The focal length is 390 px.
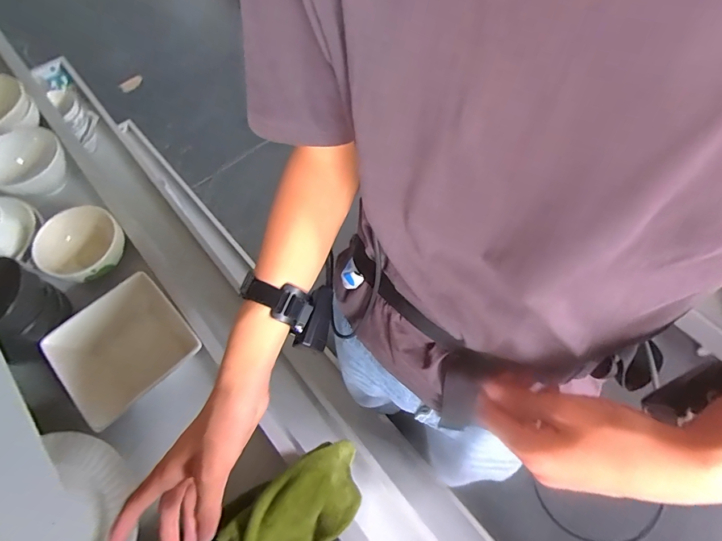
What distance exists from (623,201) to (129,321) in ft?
1.829

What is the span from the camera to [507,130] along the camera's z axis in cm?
20.4

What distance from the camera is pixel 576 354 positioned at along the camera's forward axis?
300mm

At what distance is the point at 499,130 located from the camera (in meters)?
0.206

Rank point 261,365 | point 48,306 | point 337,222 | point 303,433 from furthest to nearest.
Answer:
1. point 303,433
2. point 48,306
3. point 337,222
4. point 261,365

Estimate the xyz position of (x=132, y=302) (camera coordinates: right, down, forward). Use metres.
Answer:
(-0.305, 0.043, 0.522)

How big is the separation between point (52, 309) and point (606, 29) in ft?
1.974

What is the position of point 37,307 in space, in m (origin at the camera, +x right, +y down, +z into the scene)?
(-0.386, 0.044, 0.466)

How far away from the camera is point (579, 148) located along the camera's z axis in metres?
0.191

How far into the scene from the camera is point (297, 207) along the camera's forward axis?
0.389 meters

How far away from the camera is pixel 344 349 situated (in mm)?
535

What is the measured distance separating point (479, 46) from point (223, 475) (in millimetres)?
351

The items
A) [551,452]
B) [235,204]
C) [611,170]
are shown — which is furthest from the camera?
[235,204]

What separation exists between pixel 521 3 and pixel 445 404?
0.331 metres

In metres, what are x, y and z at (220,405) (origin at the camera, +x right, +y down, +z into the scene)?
(-0.120, 0.115, 0.334)

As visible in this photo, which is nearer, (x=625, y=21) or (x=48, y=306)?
(x=625, y=21)

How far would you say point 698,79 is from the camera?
148 millimetres

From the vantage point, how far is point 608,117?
173 mm

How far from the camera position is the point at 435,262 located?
314 millimetres

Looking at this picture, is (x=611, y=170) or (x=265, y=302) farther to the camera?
(x=265, y=302)

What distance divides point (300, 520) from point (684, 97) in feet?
1.491

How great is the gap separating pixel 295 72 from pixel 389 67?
11.4cm

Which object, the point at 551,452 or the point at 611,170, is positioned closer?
the point at 611,170
